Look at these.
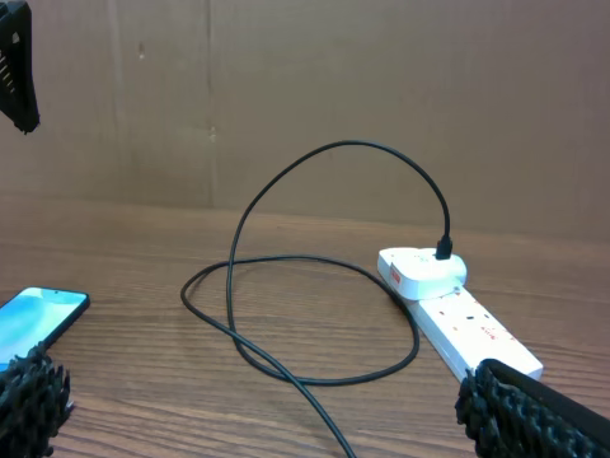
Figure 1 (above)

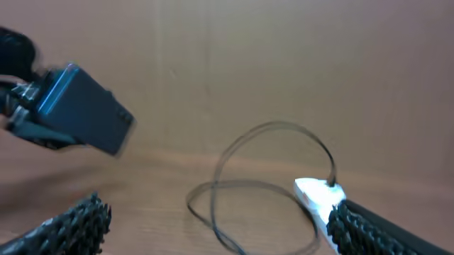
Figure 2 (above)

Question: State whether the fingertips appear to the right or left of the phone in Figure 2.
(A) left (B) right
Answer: B

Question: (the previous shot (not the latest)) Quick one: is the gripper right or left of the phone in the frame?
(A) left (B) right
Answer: B

